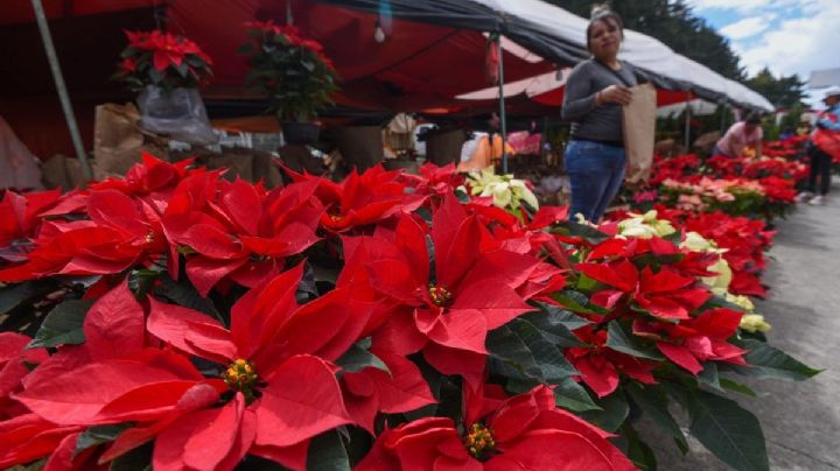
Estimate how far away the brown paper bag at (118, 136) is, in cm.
216.6
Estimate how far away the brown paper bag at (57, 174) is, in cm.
259.0
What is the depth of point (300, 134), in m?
3.158
